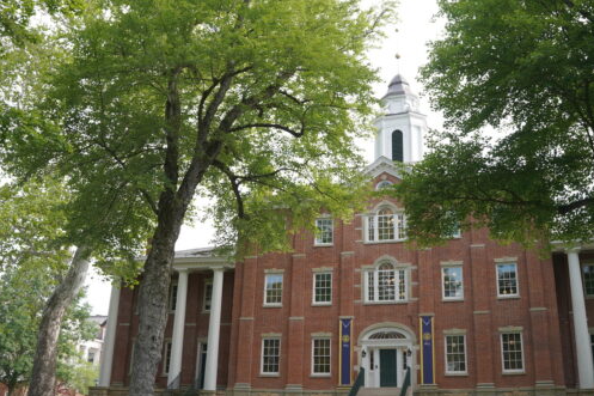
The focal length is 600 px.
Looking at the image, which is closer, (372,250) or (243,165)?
(243,165)

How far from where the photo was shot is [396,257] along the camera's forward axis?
1152 inches

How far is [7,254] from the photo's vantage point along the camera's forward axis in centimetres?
2462

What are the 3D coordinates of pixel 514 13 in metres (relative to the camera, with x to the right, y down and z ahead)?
(4.30, -3.64, 11.55)

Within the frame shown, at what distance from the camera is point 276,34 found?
45.6ft

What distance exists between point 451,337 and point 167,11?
803 inches

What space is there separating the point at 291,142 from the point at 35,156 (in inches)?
280

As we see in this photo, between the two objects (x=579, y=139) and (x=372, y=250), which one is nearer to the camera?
(x=579, y=139)

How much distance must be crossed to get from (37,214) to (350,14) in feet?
49.0

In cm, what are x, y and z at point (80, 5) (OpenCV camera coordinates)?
(-368, -328, 1022)

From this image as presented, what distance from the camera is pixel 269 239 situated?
1944 cm

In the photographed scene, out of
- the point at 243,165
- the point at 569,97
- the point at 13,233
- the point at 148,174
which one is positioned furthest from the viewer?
the point at 13,233

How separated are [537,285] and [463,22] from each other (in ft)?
57.9

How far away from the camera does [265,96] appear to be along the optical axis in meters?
16.4

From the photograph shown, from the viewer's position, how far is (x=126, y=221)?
17.3 m

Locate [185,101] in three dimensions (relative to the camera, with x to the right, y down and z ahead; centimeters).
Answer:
(-319, -279, 1727)

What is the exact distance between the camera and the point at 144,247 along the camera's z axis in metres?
19.9

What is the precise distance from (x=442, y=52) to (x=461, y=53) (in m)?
0.45

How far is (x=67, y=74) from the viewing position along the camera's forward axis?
46.6 ft

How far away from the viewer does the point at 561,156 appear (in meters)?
13.5

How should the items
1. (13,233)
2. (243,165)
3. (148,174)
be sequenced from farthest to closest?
(13,233) > (243,165) > (148,174)

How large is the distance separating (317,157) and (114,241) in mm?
6421

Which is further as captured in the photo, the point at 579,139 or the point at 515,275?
the point at 515,275
